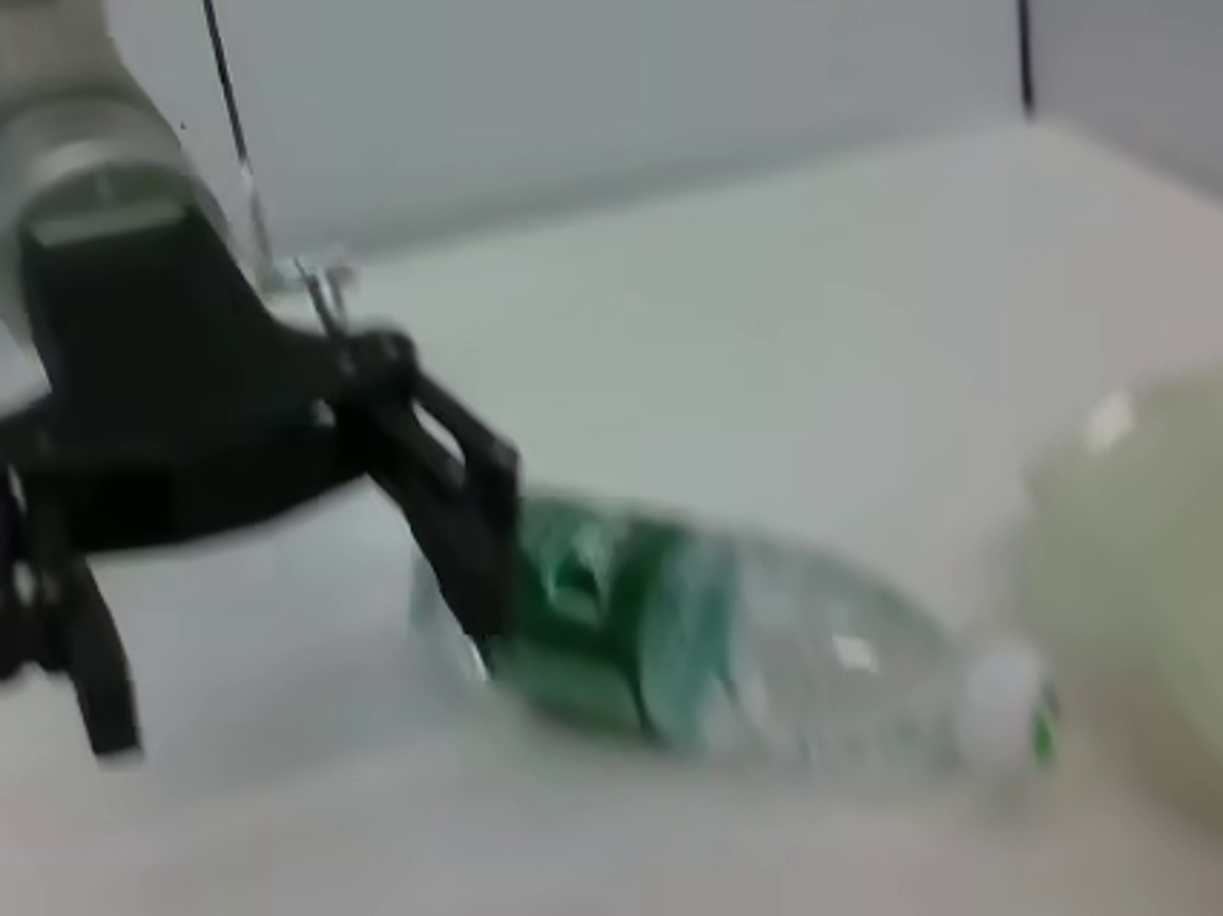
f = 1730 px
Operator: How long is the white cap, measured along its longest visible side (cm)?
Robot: 3.2 cm
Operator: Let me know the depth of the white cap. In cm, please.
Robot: 41.2 cm
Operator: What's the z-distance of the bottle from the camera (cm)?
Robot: 44.7 cm
